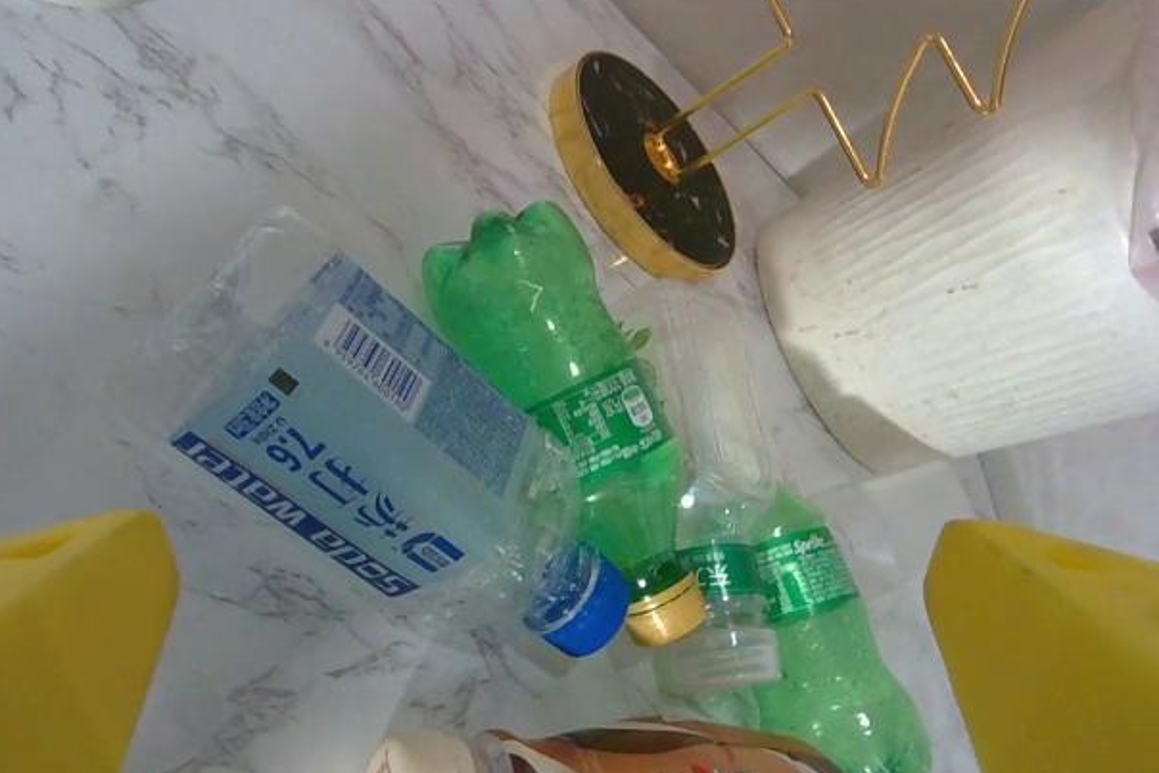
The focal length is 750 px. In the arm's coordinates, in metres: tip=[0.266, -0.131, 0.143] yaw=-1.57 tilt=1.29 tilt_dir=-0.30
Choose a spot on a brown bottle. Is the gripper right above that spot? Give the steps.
Brown bottle: pixel (634, 756)
Going straight down, the gripper lands at: (134, 691)
Offset right in the image ≈ 0.125 m
Offset up in the image ≈ -0.004 m
Image right, in the arm's axes = (cos(yaw), sin(yaw)) = (cos(-1.57), sin(-1.57)) = (0.001, -1.000)
Image up, in the arm's axes = (-sin(yaw), cos(yaw)) = (1.000, 0.001)
Move = offset right × image right + offset up × image up = 0.125 × (0.001, -1.000) + (-0.004) × (1.000, 0.001) = (-0.004, -0.125) m
Target = tip + move = (0.266, -0.131) + (-0.004, -0.125) = (0.262, -0.256) m
Length of the move = √((-0.004)² + (-0.125)²) = 0.125 m
Lined up (within 0.02 m)? 0.125 ≥ 0.02, so no
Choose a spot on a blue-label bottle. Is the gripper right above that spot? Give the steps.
Blue-label bottle: pixel (344, 428)
Going straight down, the gripper lands at: (134, 691)
Offset right in the image ≈ 0.010 m
Offset up in the image ≈ 0.052 m
Image right, in the arm's axes = (cos(yaw), sin(yaw)) = (cos(-1.57), sin(-1.57)) = (0.001, -1.000)
Image up, in the arm's axes = (-sin(yaw), cos(yaw)) = (1.000, 0.001)
Move = offset right × image right + offset up × image up = 0.010 × (0.001, -1.000) + 0.052 × (1.000, 0.001) = (0.052, -0.010) m
Target = tip + move = (0.266, -0.131) + (0.052, -0.010) = (0.318, -0.141) m
Length of the move = √(0.052² + (-0.010)²) = 0.053 m
Lined up (within 0.02 m)? 0.053 ≥ 0.02, so no
